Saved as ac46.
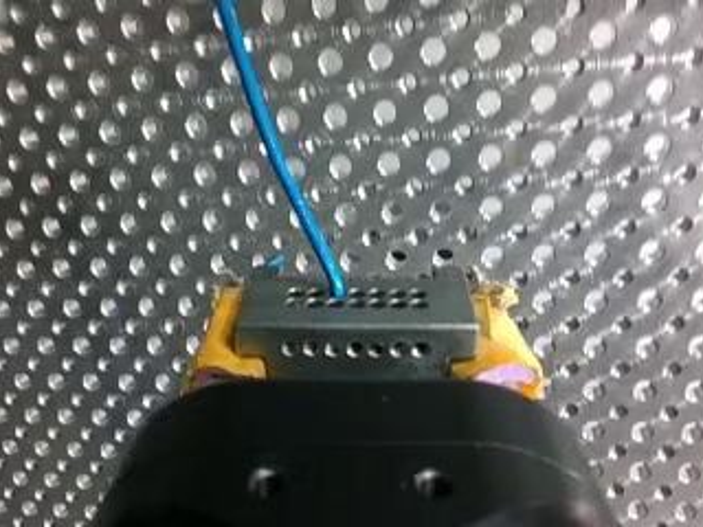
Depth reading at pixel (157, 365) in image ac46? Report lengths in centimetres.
Approximately 32.1 centimetres.

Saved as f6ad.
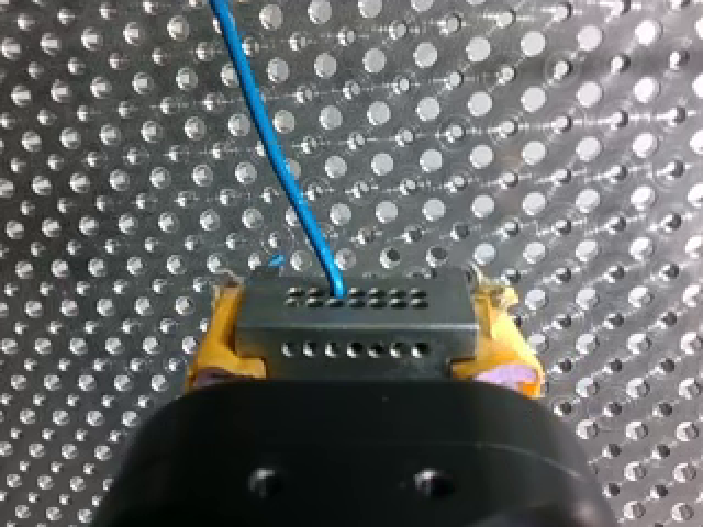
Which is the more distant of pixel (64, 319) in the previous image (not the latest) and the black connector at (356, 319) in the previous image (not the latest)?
pixel (64, 319) in the previous image (not the latest)

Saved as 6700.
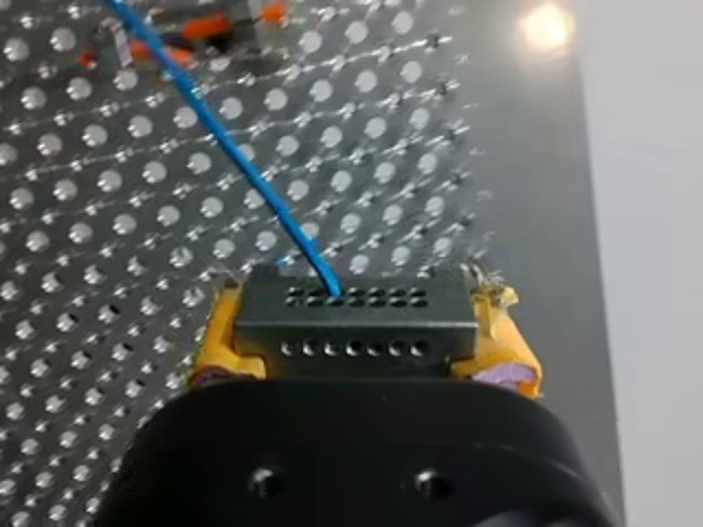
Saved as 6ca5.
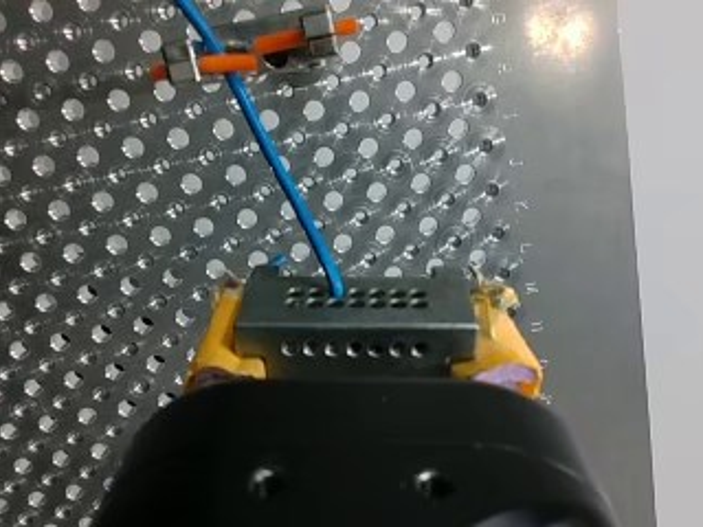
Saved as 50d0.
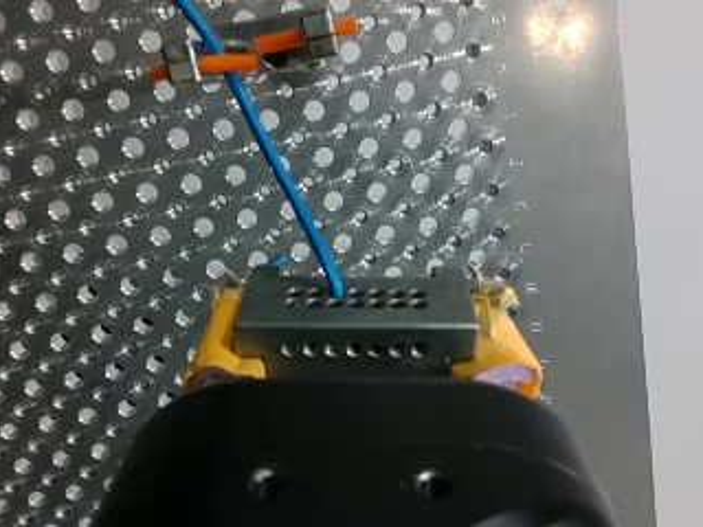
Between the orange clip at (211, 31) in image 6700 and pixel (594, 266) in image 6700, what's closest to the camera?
It's the orange clip at (211, 31) in image 6700.

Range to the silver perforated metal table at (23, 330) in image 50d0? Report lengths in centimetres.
It's 31.5 centimetres away.

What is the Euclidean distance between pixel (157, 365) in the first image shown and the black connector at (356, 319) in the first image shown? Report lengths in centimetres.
Roughly 22.2 centimetres.

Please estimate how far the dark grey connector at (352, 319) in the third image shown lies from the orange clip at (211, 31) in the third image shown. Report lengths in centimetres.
About 21.3 centimetres.

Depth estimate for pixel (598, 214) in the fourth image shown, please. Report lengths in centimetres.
Roughly 32.7 centimetres from the viewpoint.

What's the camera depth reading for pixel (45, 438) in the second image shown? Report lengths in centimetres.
Around 35.0 centimetres.

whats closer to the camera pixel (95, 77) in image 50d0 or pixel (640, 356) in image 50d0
That would be pixel (95, 77) in image 50d0.

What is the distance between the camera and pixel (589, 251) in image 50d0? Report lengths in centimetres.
Around 33.2 centimetres.

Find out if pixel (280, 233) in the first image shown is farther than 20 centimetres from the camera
Yes.

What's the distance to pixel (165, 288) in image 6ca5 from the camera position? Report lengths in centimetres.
I'd say 31.5 centimetres.

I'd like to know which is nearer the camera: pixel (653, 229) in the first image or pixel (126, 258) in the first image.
Pixel (653, 229) in the first image is nearer.

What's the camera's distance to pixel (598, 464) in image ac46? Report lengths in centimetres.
It's about 29.2 centimetres away.

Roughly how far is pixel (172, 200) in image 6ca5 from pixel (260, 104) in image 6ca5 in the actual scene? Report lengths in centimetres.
About 6.0 centimetres apart.

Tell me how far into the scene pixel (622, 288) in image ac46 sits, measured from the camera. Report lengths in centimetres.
Depth: 26.4 centimetres.

